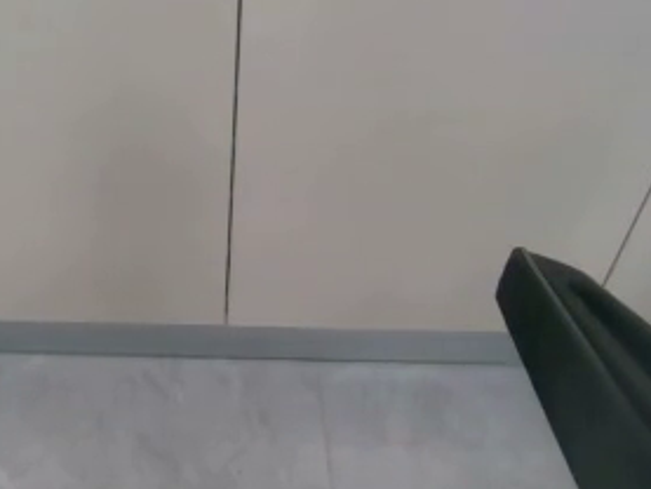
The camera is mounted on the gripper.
Can you tell me which is farther away, the spot at column 233, row 81 or the spot at column 217, row 379? the spot at column 217, row 379
please estimate depth for the spot at column 233, row 41
Give it in cm. 68.7 centimeters
Along the viewing direction, how far away is the spot at column 10, row 74 (cm)? 67.7 centimeters
How far off is the spot at column 27, row 320 from whoever took this picture (cm)? 96.3 centimeters
The spot at column 426, row 382 — depth (cm)? 105.5 centimeters
